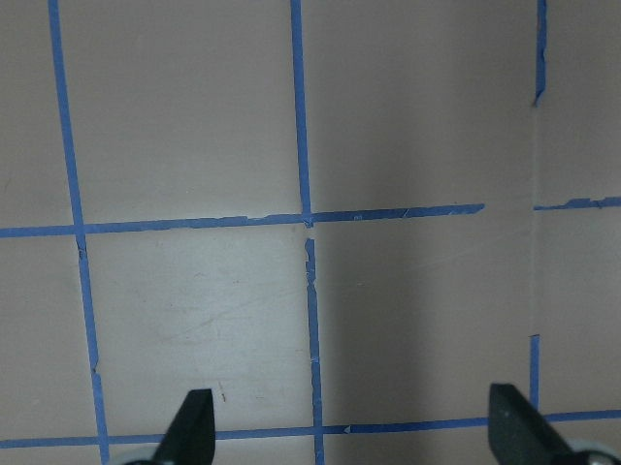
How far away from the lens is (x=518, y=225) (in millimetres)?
474

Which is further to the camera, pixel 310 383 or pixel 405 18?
pixel 310 383

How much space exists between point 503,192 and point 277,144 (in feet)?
0.776

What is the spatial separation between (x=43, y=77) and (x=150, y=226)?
0.178 metres

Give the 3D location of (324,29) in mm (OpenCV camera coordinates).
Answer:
(6, -198, 442)

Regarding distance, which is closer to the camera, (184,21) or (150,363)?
(184,21)

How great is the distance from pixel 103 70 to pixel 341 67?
0.234m

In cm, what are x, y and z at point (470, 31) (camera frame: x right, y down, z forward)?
(14.9, -19.7, 44.3)

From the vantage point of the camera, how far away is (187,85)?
17.67 inches

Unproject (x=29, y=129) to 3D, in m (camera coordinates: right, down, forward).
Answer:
(-0.290, -0.104, 0.454)

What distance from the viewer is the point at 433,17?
1.448 feet

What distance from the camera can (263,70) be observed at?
44.7cm

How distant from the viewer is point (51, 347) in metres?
0.488

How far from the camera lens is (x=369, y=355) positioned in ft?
1.616

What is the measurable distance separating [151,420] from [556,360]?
0.451 metres

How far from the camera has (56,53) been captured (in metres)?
0.443

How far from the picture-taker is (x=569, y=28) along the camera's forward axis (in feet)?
1.455

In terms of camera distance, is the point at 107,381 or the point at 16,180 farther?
the point at 107,381

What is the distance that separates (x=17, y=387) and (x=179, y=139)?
32.8cm

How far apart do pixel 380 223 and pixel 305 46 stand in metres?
0.191

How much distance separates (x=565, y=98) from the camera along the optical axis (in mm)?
455
